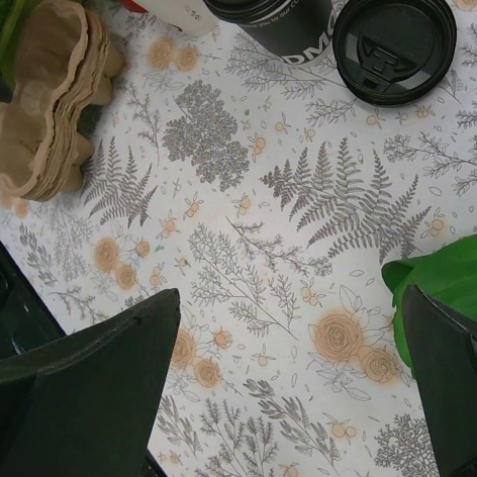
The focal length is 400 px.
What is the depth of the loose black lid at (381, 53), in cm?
30.0
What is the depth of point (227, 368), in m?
0.383
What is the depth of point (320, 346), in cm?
34.6
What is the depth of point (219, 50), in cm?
41.3
